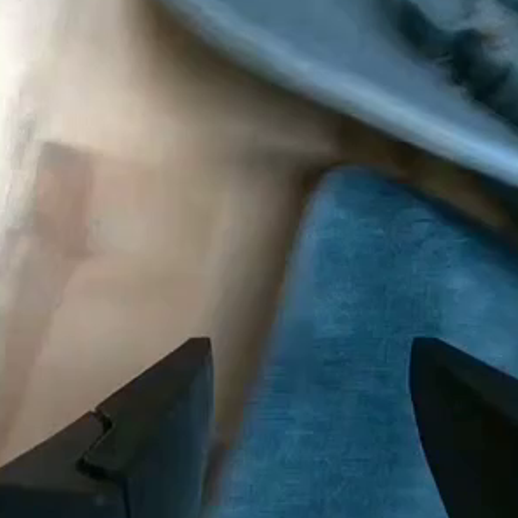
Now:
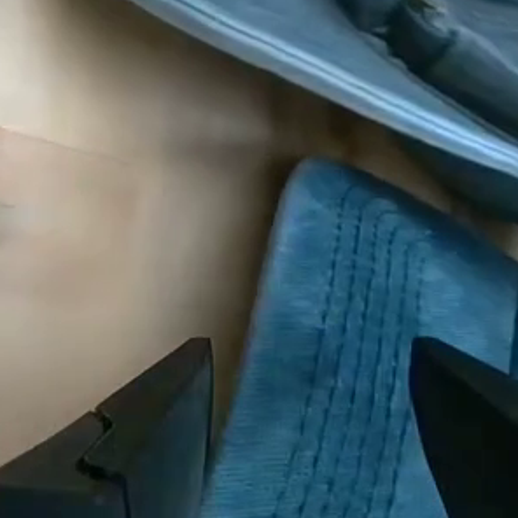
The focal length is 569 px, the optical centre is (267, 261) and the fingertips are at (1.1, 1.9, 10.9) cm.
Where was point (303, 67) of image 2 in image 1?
[361, 103]
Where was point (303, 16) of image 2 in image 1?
[367, 50]
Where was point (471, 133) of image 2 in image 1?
out of view
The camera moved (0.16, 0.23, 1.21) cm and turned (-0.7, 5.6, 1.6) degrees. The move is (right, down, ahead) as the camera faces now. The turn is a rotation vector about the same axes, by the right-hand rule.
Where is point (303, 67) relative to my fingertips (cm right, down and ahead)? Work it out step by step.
Same point in image 1: (361, 103)
Lens distortion: small
With the camera's turn undone = (361, 103) rotated by (0.7, -5.6, -1.6) degrees = (300, 95)
Disparity in y = 95 - 67 = 28 px
Pixels from centre = 95 - 261 = -166 px
Depth = (focal length * move down - pixels from centre * move ahead) / disparity = (569 * 0.23 - (-166) * 1.21) / 28 = (130.87 - (-200.86)) / 28 = 331.73 / 28 = 11.8 cm
Right of the camera = (x - centre x) * depth / focal length = (303 - 267) * 11.8 / 569 = 0.7 cm
Down from the camera = (y - centre y) * depth / focal length = (67 - 261) * 11.8 / 569 = -4.0 cm
Offset = (right, down, depth) - fingertips = (0.7, -4.0, 11.8) - (1.1, 1.9, 10.9) = (-0.4, -5.9, 0.9) cm
Between the fingers? no
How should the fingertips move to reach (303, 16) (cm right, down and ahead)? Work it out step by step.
Same point in image 1: (367, 50)
Lens distortion: small
With the camera's turn undone = (367, 50) rotated by (0.7, -5.6, -1.6) degrees = (305, 43)
Disparity in y = 43 - 16 = 27 px
Pixels from centre = 43 - 261 = -218 px
Depth = (focal length * move down - pixels from centre * move ahead) / disparity = (569 * 0.23 - (-218) * 1.21) / 27 = (130.87 - (-263.78)) / 27 = 394.65 / 27 = 14.6 cm
Right of the camera = (x - centre x) * depth / focal length = (303 - 267) * 14.6 / 569 = 0.9 cm
Down from the camera = (y - centre y) * depth / focal length = (16 - 261) * 14.6 / 569 = -6.3 cm
Offset = (right, down, depth) - fingertips = (0.9, -6.3, 14.6) - (1.1, 1.9, 10.9) = (-0.2, -8.2, 3.7) cm
Between the fingers? no
